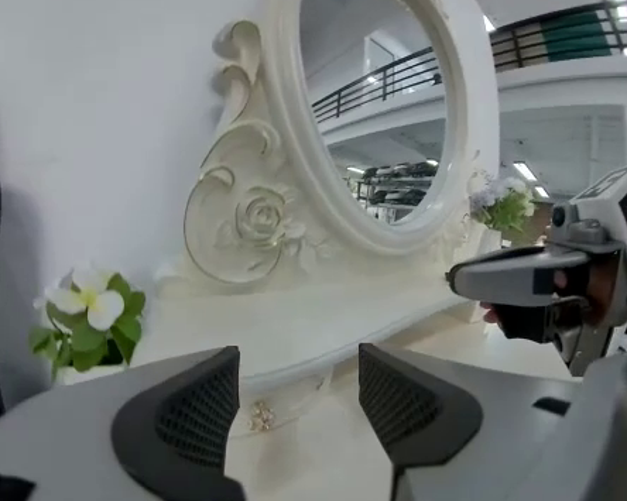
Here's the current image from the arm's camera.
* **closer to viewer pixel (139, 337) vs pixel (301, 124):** pixel (139, 337)
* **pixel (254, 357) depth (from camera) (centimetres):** 15.3
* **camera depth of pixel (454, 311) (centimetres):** 43.8
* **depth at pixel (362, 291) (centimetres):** 32.5
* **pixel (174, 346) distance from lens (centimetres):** 14.8
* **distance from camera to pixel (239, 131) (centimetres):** 20.3
